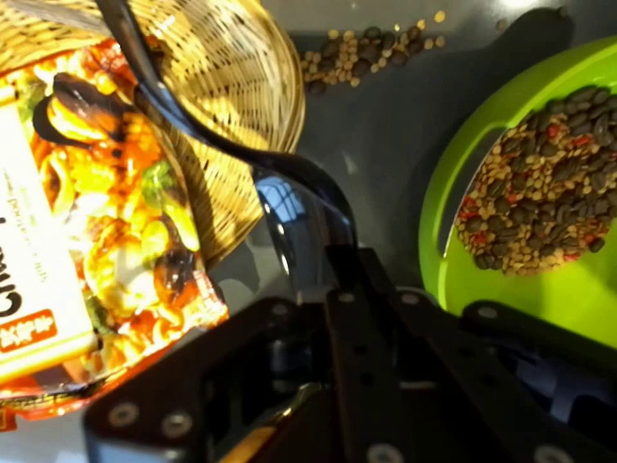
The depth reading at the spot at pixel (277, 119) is 21.5 cm.
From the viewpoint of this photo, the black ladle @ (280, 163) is 15.8 cm away.
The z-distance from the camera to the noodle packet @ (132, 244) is 21.3 cm.
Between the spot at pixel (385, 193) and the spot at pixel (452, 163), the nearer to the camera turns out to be the spot at pixel (452, 163).
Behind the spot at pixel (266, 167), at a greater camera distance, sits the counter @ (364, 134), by 12.7 cm.
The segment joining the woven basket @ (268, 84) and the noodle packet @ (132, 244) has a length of 9.6 cm.
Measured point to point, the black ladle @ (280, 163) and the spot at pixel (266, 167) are 0.5 cm apart.
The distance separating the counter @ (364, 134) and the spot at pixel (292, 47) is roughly 9.4 cm.
